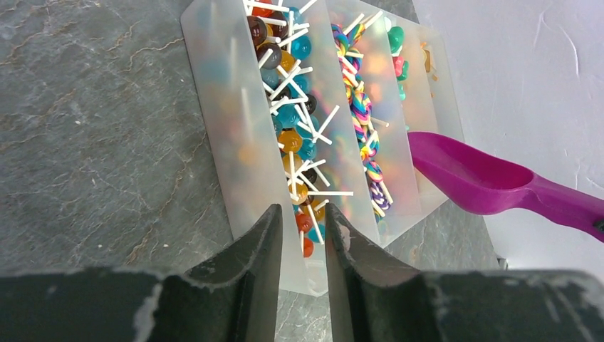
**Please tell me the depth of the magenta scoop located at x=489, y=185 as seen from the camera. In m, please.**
0.250 metres

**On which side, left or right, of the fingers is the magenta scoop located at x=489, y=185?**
right

